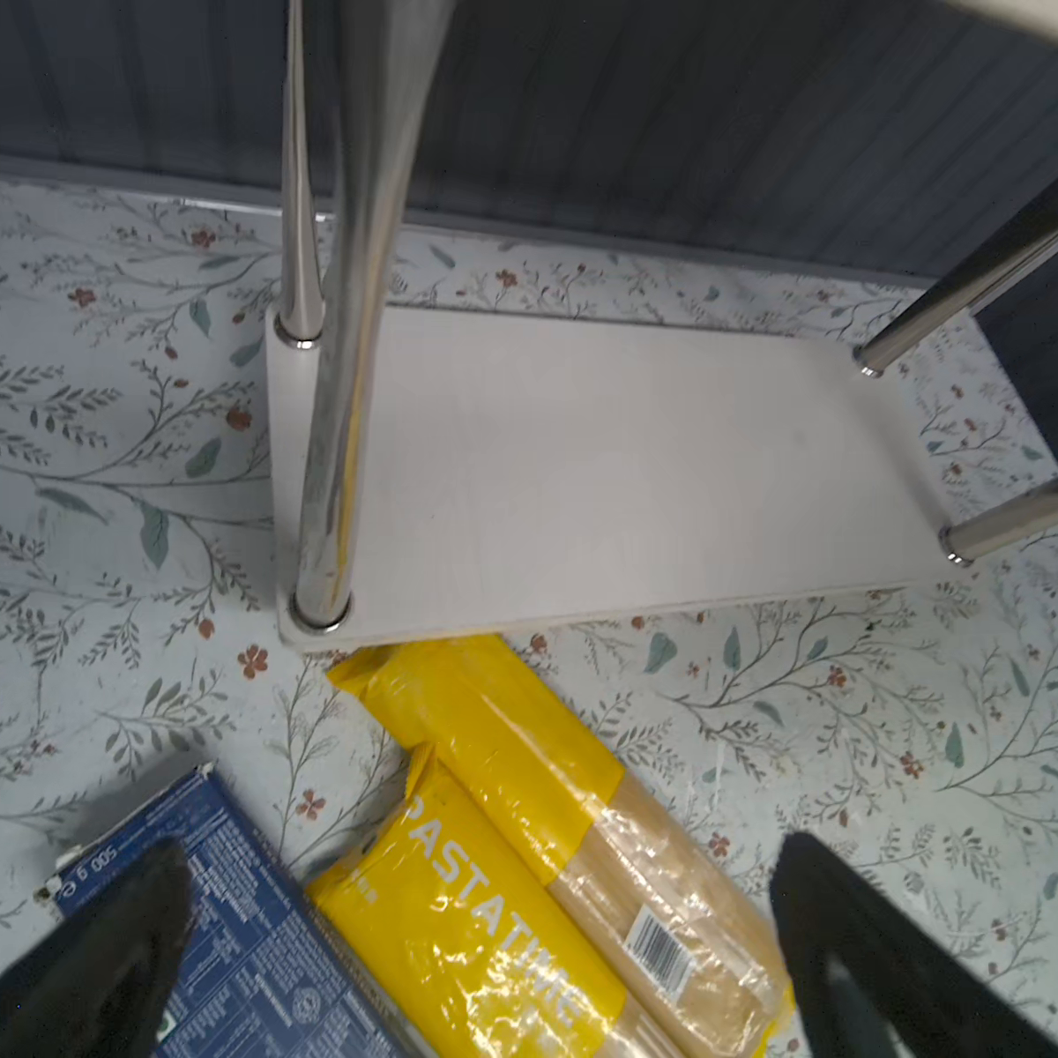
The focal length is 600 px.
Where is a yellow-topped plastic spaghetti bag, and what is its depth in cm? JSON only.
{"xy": [671, 923], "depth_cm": 31.9}
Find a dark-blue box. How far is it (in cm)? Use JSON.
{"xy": [265, 994], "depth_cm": 25.4}
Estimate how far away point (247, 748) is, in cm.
31.7
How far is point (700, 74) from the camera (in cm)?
47.9
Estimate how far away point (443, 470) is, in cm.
34.2
